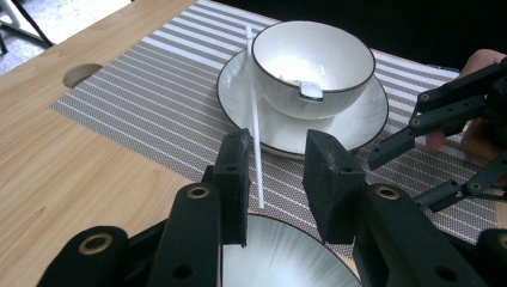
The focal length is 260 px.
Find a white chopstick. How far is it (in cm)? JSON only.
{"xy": [257, 148], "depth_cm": 21.6}
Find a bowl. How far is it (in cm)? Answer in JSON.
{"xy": [313, 67], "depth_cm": 28.5}
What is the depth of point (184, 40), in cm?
37.2
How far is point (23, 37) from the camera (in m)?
1.380
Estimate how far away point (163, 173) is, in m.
0.241
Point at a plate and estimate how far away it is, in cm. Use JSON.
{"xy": [358, 123], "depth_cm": 27.5}
